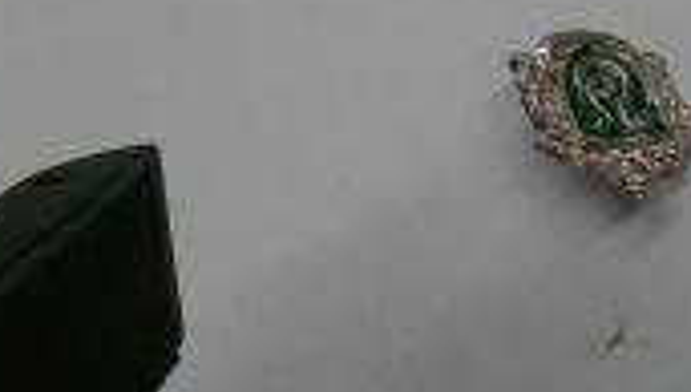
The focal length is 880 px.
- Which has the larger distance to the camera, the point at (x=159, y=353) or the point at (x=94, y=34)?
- the point at (x=94, y=34)
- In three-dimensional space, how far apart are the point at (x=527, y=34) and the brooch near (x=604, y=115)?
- 0.032 m
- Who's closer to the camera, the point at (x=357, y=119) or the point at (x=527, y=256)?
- the point at (x=527, y=256)
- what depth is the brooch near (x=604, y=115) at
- 0.163 m
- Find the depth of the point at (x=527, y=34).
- 0.186 m
